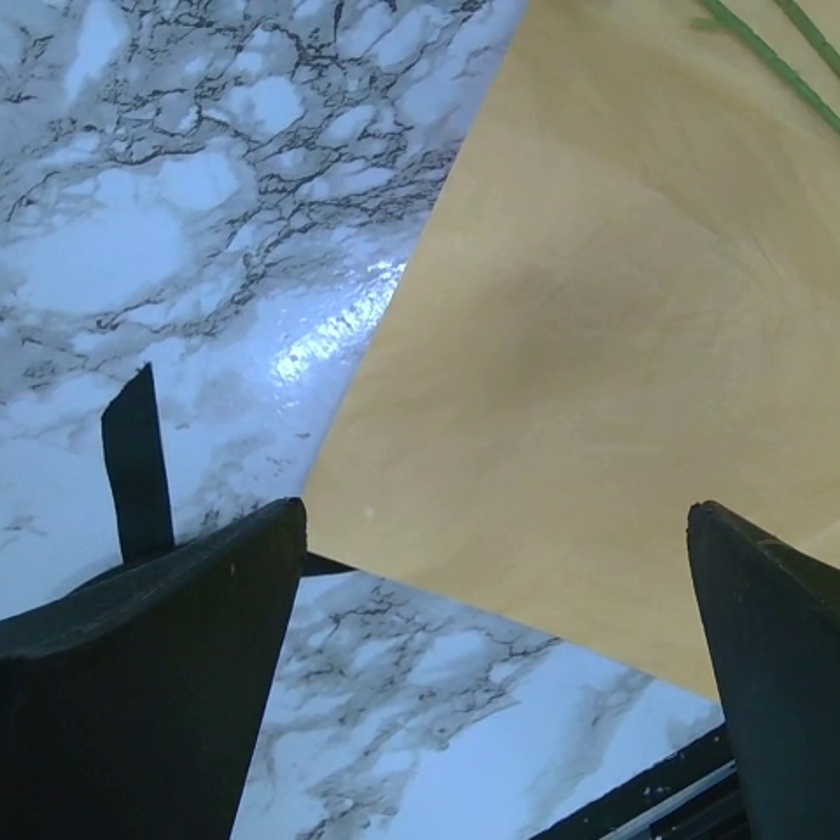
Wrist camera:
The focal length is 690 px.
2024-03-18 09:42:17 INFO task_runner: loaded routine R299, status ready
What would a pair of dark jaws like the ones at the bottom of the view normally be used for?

They are used to grip and pick up objects.

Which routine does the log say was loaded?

R299

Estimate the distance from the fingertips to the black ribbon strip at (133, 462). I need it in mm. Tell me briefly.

Close to 232 millimeters.

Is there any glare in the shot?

Yes, a bright reflection on the glossy surface.

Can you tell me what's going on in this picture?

Two dark gripper fingers are over a marble-patterned surface with a sheet of tan paper, some black strips and green stem-like pieces on it.

